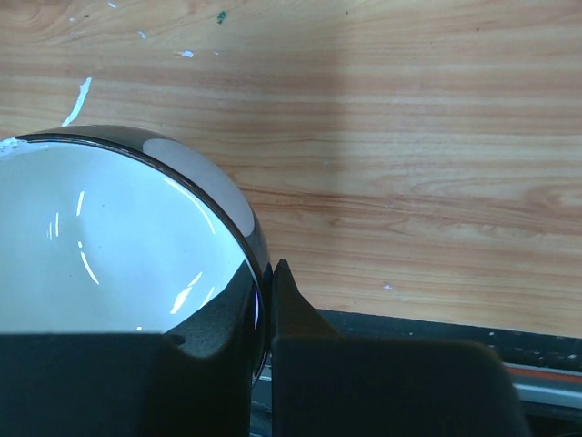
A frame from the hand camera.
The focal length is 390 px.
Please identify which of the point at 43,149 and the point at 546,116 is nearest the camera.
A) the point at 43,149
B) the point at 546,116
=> A) the point at 43,149
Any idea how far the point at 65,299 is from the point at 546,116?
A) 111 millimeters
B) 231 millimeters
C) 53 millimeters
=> B) 231 millimeters
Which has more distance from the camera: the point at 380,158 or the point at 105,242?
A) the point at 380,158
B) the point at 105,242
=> A) the point at 380,158
